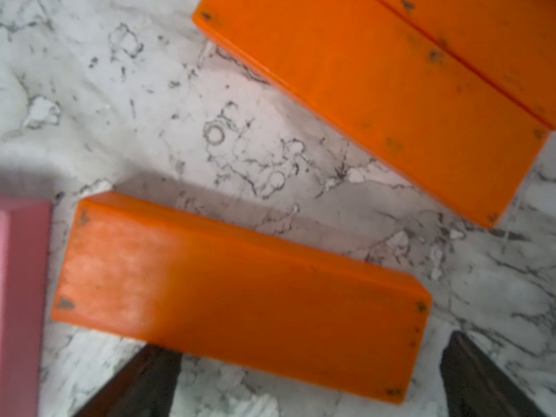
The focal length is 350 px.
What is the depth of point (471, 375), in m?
0.083
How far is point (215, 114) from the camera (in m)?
0.096
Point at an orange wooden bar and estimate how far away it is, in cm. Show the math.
Position in the image: (288, 16)
Edges: (334, 126), (408, 23)
Size in the image = sqrt((408 - 334)**2 + (126 - 23)**2) = 127 px
True size ~ 2.9 cm
Depth = focal length * true size / size in the image = 350 * 2.9 / 127 = 8.0 cm
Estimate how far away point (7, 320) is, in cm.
8.4
